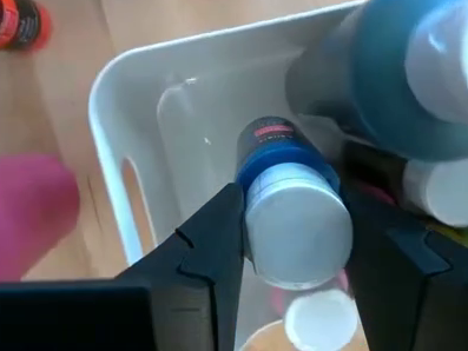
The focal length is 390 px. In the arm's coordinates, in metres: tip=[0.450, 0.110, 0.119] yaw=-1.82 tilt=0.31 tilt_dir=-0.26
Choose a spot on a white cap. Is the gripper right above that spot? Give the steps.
White cap: pixel (295, 211)
Going straight down, the gripper lands at: (301, 201)
Gap right in the image ≈ -0.003 m
Gap up in the image ≈ 0.002 m
Image right, in the arm's axes = (cos(yaw), sin(yaw)) = (cos(-1.82), sin(-1.82)) = (-0.247, -0.969)
Image up, in the arm's axes = (-sin(yaw), cos(yaw)) = (0.969, -0.247)
Move = gap right * image right + gap up * image up = -0.003 * (-0.247, -0.969) + 0.002 * (0.969, -0.247) = (0.003, 0.002) m
Goal = tip + move = (0.450, 0.110) + (0.003, 0.002) = (0.453, 0.112) m
Distance to move = sqrt(0.003^2 + 0.002^2) = 0.004 m
Lined up (within 0.02 m)? 0.004 < 0.02, so yes
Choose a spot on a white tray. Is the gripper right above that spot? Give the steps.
White tray: pixel (124, 116)
Going straight down, the gripper lands at: (301, 201)
Gap right in the image ≈ -0.072 m
Gap up in the image ≈ 0.024 m
Image right, in the arm's axes = (cos(yaw), sin(yaw)) = (cos(-1.82), sin(-1.82)) = (-0.247, -0.969)
Image up, in the arm's axes = (-sin(yaw), cos(yaw)) = (0.969, -0.247)
Move = gap right * image right + gap up * image up = -0.072 * (-0.247, -0.969) + 0.024 * (0.969, -0.247) = (0.041, 0.064) m
Goal = tip + move = (0.450, 0.110) + (0.041, 0.064) = (0.491, 0.174) m
Distance to move = sqrt(0.041^2 + 0.064^2) = 0.076 m
Lined up (within 0.02 m)? 0.076 >= 0.02, so no
